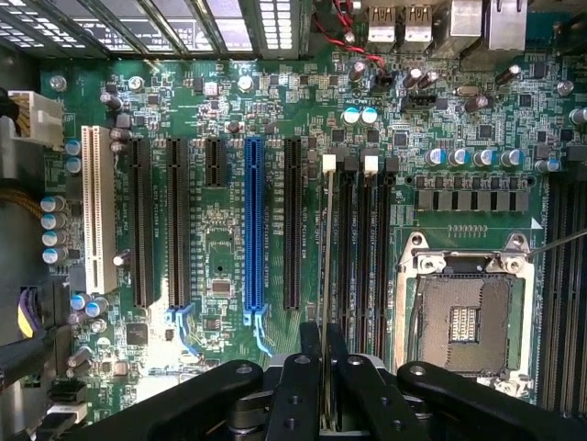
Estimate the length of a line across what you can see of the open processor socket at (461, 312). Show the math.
True size ≈ 7.7 cm
Endpoints: (395, 312), (532, 314)
Apparent size = √((532 − 395)² + (314 − 312)²) = 137 px
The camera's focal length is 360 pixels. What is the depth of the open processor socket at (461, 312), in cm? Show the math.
Depth = focal length × true size ÷ apparent size = 360 × 7.7 ÷ 137 = 20.2 cm
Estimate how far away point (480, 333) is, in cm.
19.9
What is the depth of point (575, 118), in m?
0.190
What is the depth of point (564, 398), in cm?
19.9
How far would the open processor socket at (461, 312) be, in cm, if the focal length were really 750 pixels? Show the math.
Depth = focal length × true size ÷ apparent size = 750 × 7.7 ÷ 137 = 42.2 cm
